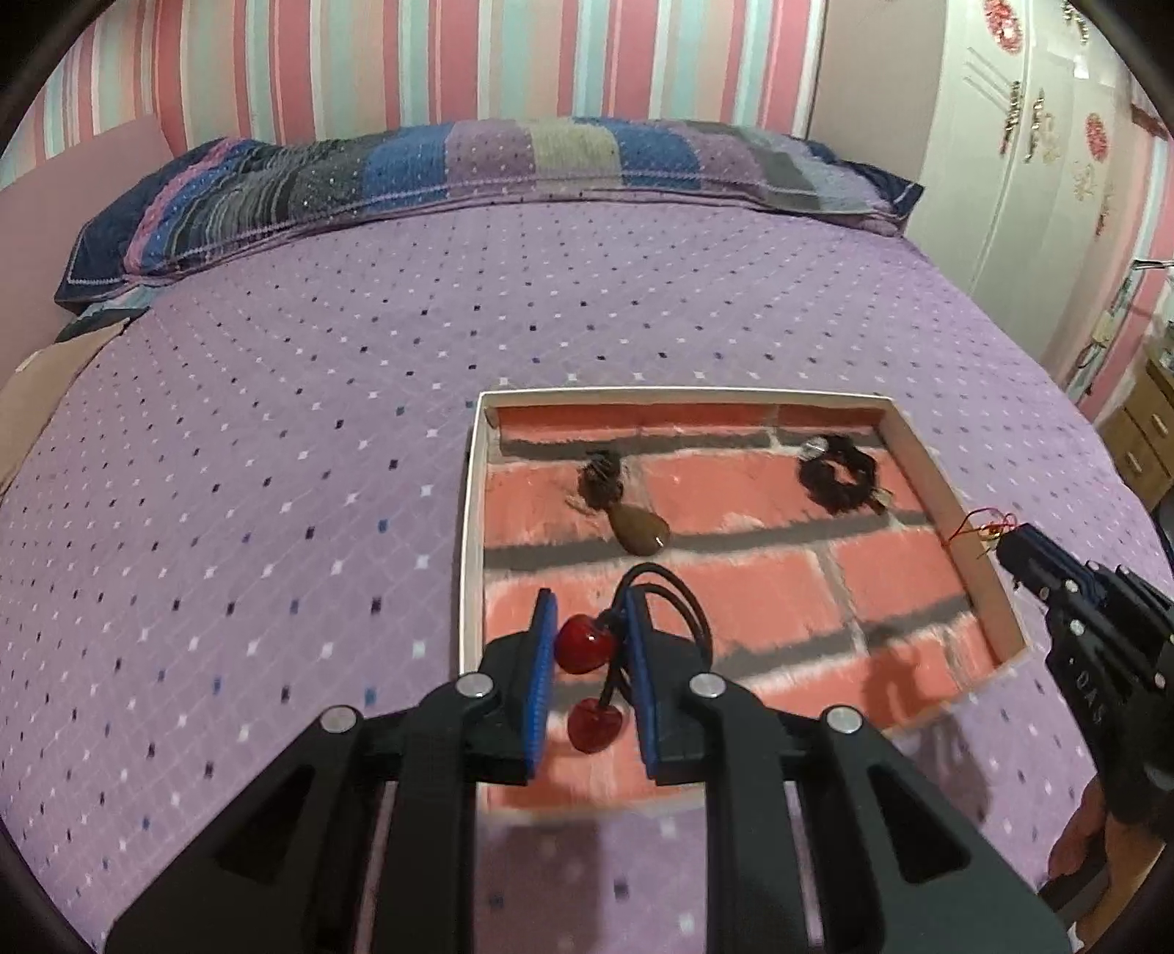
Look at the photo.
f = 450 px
the brown teardrop pendant width - 25 millimetres.
the brown teardrop pendant camera depth - 250 millimetres.
approx. length of the brown teardrop pendant - 37 millimetres.
